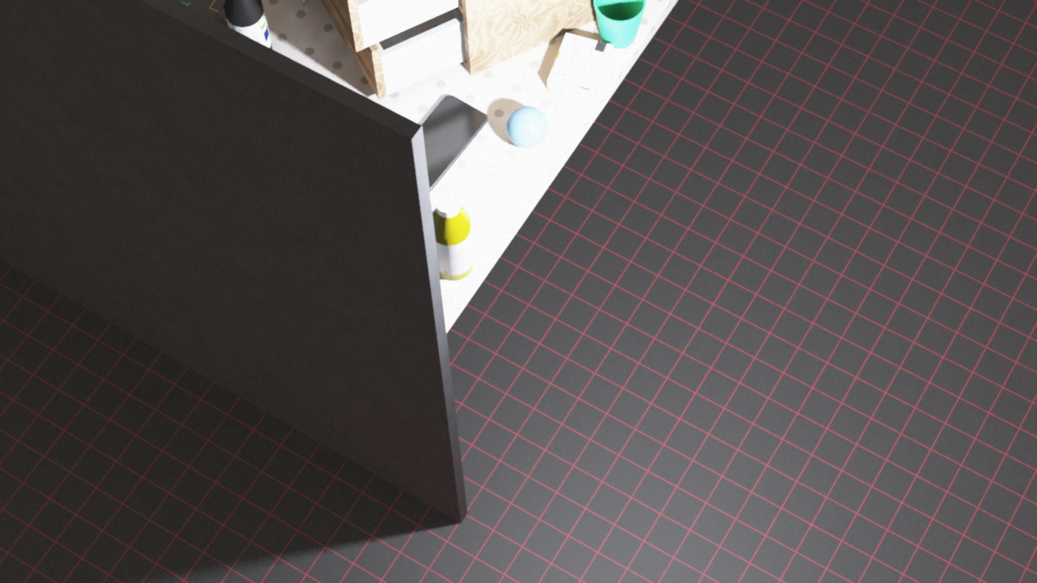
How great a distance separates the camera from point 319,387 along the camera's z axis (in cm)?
272.4

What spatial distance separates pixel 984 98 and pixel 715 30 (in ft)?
1.621

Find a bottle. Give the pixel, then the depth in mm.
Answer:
[453, 237], 2269 mm

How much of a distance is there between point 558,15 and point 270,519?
0.951 m

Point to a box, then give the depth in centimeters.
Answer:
[580, 68], 248.5 centimeters

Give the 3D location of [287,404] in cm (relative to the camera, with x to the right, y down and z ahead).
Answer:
(-36.6, 17.9, 288.4)

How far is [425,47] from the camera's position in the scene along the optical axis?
2441mm

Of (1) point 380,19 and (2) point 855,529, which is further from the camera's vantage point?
(2) point 855,529

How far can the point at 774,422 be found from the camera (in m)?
2.958

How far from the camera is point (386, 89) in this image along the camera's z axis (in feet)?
8.126

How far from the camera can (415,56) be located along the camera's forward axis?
96.30 inches

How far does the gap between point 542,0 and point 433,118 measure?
216mm

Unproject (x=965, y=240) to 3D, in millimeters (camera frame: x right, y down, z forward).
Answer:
(761, -86, 3108)

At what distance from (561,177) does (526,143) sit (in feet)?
2.483

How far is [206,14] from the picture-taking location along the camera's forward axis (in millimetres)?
2499

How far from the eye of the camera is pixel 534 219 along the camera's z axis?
314.2 centimetres

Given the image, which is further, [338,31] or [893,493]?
[893,493]

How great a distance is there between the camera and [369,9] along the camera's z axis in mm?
2311
